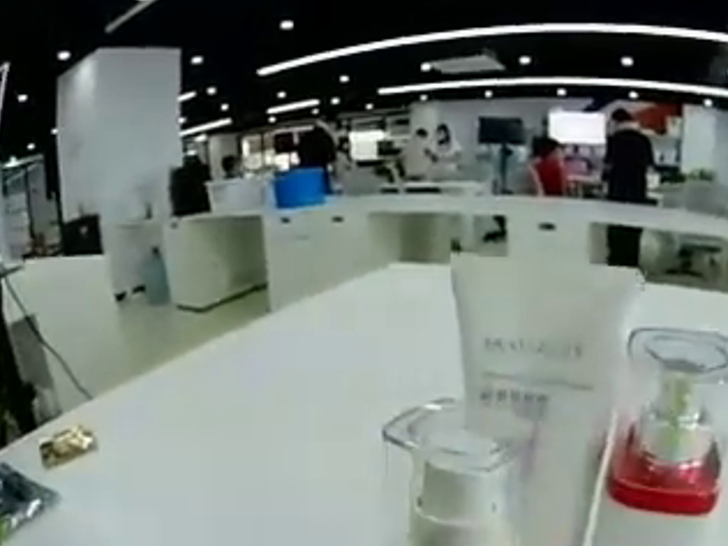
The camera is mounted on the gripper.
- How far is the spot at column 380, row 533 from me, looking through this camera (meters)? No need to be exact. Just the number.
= 0.29
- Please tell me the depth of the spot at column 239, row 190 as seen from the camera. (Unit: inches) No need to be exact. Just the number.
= 135
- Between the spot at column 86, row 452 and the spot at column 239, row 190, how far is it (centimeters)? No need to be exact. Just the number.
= 319
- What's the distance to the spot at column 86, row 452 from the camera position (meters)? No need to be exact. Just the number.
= 0.40
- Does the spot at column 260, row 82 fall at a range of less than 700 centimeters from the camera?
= Yes.
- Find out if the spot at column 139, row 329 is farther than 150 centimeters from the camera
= Yes.
